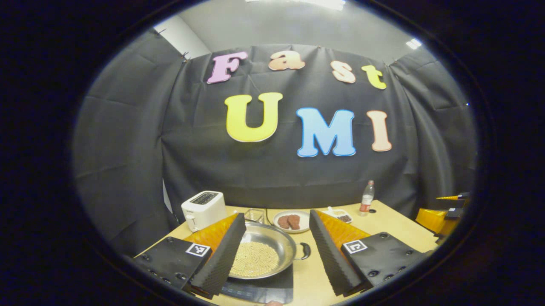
**Question:** Checking: how far is the steel pot @ (272, 244) from my camera right now in meters? Tell me briefly.
**Answer:** Roughly 0.375 meters from the viewpoint.

**Question:** When you look at this picture and think about how far things are from the camera, which would you say is nearer, pixel (283, 240) or pixel (168, 185)? Tell me briefly.
**Answer:** Looks like pixel (283, 240).

**Question:** How far away from the viewer does pixel (188, 187) sit in meters? Tell me briefly.
**Answer:** The depth is 0.759 meters.

**Question:** Depth to pixel (303, 218), please. In meters, please. Tell me briefly.
**Answer:** 0.588 meters, roughly.

**Question:** Looking at this photo, what's the depth of pixel (324, 206) in meters? Tell me briefly.
**Answer:** About 0.747 meters from the camera.

**Question:** Is it more than 2 meters from the camera to pixel (349, 198)? (yes/no)
**Answer:** no

